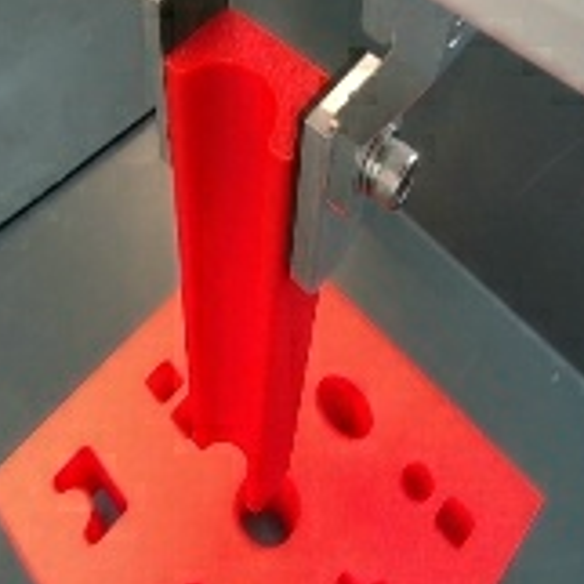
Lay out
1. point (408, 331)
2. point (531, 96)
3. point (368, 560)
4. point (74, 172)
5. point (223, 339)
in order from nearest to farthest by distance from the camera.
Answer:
point (223, 339), point (368, 560), point (531, 96), point (408, 331), point (74, 172)

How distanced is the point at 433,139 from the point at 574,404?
6.91 inches

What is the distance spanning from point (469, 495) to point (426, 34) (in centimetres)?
27.3

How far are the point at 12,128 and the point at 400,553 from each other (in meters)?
0.38

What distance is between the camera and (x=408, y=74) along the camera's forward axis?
104 millimetres

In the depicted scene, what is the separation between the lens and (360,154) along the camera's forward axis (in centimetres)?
10.9

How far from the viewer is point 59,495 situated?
11.95 inches

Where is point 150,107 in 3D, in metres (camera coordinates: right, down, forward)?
(-0.131, -0.128, 0.513)

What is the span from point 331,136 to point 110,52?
0.44 m

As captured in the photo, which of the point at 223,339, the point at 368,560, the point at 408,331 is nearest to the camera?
the point at 223,339

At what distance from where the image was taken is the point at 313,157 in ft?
0.37

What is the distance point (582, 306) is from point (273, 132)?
36.2cm

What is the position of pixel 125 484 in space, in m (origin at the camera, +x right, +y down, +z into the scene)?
(-0.095, 0.082, 0.311)

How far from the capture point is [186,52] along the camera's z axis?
12.3cm

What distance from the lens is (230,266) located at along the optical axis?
6.19 inches

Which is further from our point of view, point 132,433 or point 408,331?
point 408,331

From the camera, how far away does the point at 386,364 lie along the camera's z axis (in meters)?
0.36

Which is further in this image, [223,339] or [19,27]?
[19,27]

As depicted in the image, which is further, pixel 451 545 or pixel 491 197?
pixel 491 197

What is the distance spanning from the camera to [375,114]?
4.26 inches

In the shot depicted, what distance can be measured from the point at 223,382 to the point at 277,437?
2.6cm

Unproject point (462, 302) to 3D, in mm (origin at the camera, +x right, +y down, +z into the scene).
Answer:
(129, 6, 454)

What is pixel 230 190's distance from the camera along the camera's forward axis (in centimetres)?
14.2
